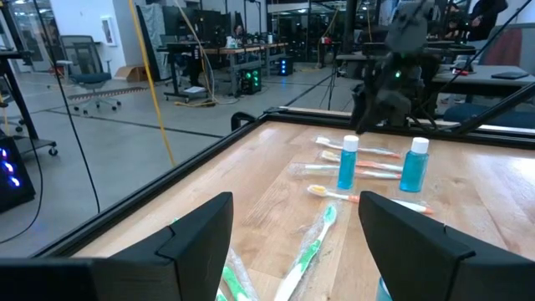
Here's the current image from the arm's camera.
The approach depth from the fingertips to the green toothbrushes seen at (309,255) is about 16.5 centimetres.
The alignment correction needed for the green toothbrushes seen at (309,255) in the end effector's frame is 3.7 centimetres to the right and 16.9 centimetres down.
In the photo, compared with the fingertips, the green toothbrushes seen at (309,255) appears lower.
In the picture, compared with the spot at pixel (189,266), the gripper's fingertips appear higher.
